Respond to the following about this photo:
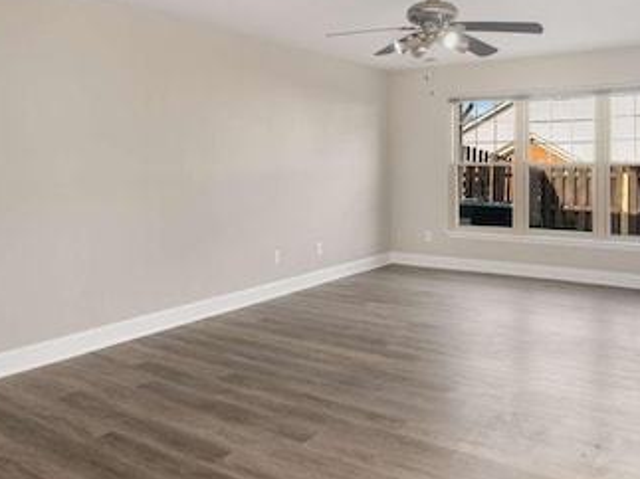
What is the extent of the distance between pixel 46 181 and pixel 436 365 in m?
2.76

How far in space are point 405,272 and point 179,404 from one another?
4.12 metres

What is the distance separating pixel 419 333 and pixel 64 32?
326cm

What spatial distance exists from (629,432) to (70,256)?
135 inches

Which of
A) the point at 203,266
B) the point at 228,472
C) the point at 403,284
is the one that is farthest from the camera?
the point at 403,284

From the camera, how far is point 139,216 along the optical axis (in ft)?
15.1

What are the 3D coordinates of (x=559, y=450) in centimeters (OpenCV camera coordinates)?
(106, 92, 284)

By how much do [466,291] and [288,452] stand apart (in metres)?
3.55

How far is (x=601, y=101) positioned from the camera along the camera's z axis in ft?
20.7

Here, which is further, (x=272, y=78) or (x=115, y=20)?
(x=272, y=78)

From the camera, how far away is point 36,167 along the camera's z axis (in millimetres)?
3932

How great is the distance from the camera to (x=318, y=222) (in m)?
6.45

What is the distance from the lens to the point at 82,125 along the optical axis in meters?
4.15

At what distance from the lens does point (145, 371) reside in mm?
3919

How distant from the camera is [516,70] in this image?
21.5 feet

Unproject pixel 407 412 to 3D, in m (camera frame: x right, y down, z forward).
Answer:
(0.44, 0.87, 3.25)

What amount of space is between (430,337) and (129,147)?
2592 millimetres

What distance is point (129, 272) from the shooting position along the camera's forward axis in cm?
458

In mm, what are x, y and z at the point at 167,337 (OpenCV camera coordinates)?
(-1122, 704, 4638)

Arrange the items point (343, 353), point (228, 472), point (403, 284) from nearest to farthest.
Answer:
1. point (228, 472)
2. point (343, 353)
3. point (403, 284)

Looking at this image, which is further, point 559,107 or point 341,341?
point 559,107

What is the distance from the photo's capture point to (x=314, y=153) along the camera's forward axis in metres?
6.31

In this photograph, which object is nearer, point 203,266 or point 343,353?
point 343,353
